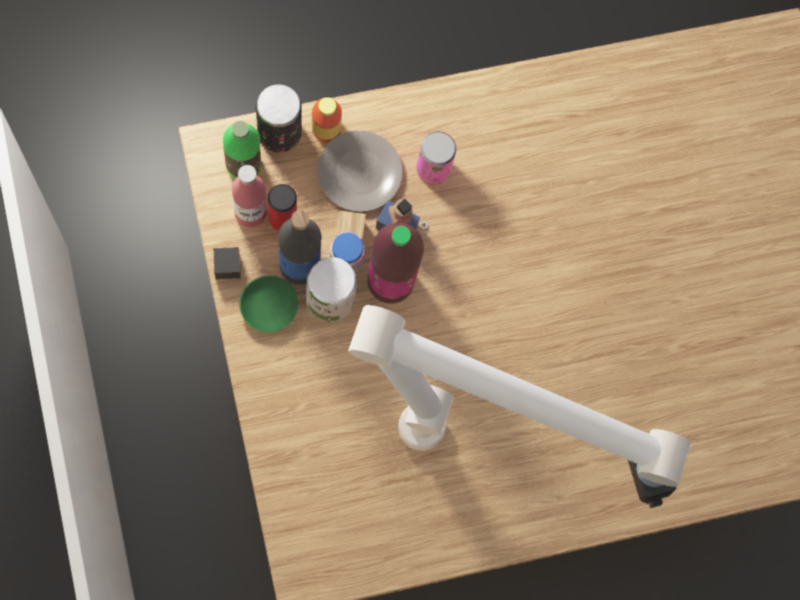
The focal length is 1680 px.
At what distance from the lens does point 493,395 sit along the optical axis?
2.505 meters

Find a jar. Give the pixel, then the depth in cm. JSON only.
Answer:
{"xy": [279, 118], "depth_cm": 302.1}

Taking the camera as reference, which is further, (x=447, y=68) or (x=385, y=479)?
(x=447, y=68)

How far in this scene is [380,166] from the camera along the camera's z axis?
3166 millimetres

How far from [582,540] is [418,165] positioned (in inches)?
29.57

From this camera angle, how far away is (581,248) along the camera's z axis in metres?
3.156

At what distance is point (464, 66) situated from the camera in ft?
12.912

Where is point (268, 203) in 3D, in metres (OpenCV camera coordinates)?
(-0.235, -0.173, 3.006)

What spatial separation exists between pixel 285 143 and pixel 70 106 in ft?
3.053

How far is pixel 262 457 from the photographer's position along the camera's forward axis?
9.926 ft

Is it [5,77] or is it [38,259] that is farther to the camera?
[5,77]

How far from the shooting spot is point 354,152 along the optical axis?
10.397 ft

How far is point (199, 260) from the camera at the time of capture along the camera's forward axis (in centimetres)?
378.5

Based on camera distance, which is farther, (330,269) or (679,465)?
(330,269)

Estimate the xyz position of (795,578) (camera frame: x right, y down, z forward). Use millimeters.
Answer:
(871, 613, 3698)

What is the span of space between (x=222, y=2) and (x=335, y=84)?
332 millimetres

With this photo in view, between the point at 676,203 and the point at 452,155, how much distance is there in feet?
1.499

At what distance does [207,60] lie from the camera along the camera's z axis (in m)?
3.900

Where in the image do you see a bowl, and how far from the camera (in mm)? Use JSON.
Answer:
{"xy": [268, 303], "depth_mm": 3089}
